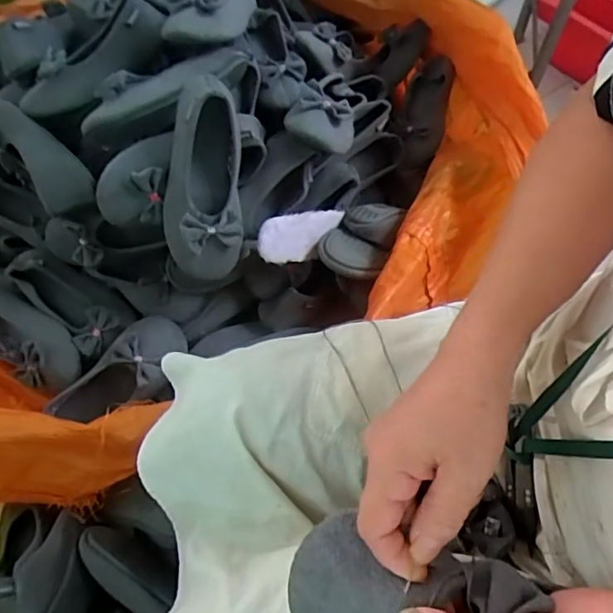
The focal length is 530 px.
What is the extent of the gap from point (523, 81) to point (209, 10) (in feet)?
1.549

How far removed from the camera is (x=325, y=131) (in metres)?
0.711

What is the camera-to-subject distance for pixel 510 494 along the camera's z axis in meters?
0.381

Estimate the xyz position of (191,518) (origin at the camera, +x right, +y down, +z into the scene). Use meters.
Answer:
(-0.100, 0.186, 0.461)

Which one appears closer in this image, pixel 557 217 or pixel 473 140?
pixel 557 217

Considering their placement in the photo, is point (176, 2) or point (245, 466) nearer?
point (245, 466)

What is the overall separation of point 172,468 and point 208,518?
5.9 cm

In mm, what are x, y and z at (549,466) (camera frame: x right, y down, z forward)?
(153, 101, 333)

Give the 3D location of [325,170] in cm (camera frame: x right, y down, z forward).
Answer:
(2.9, -21.1, 81.7)

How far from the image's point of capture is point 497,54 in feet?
2.738

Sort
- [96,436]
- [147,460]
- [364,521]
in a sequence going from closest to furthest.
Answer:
[364,521] < [147,460] < [96,436]

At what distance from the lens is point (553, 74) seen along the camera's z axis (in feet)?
4.100

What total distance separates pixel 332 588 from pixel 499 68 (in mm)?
827

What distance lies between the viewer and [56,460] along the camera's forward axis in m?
0.662

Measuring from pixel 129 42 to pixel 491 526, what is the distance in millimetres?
810

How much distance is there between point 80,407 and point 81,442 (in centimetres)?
14.9

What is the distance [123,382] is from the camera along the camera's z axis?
30.16 inches

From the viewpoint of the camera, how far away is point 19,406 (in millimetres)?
854

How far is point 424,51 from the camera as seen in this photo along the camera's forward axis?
1.039 metres

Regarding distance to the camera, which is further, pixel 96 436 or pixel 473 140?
pixel 473 140

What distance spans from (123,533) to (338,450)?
446mm

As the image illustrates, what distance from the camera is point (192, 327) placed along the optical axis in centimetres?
80.4

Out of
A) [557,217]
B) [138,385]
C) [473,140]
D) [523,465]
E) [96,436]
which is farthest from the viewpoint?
[473,140]
